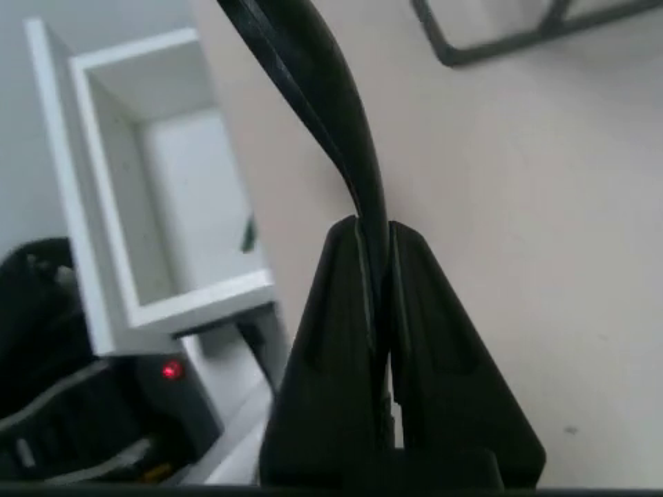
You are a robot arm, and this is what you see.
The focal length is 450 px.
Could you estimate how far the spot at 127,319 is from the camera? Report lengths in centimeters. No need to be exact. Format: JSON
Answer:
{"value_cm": 46}
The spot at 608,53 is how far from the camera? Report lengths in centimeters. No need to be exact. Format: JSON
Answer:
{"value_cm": 24}
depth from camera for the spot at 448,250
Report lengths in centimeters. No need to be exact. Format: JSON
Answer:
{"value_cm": 22}
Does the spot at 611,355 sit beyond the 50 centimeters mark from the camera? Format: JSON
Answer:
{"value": false}
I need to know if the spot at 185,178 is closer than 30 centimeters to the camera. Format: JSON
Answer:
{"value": false}
